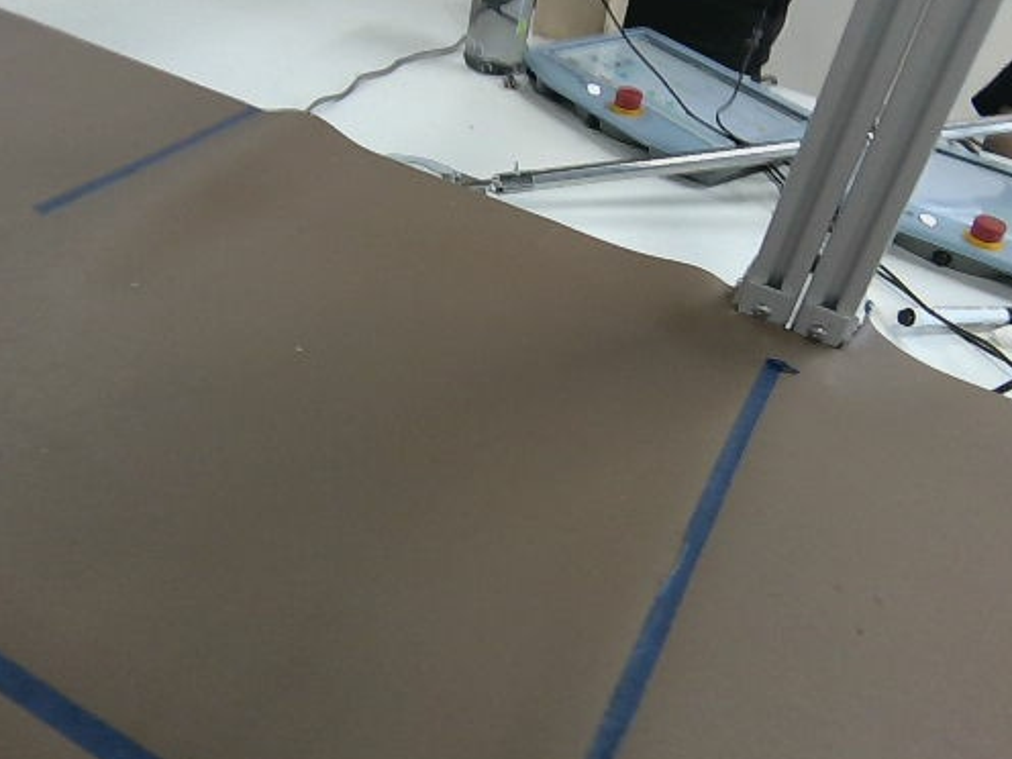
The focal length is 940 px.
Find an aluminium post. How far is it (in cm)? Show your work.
Pixel: (894, 92)
Edges: (842, 39), (958, 91)
Size in pixels = sqrt((958 - 842)^2 + (91 - 39)^2) = 127 px
Real size ≈ 5.8 cm
Depth = focal length * real size / size in pixels = 940 * 5.8 / 127 = 42.9 cm
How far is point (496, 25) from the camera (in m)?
1.04
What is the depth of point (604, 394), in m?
0.48
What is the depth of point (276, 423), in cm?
42.5
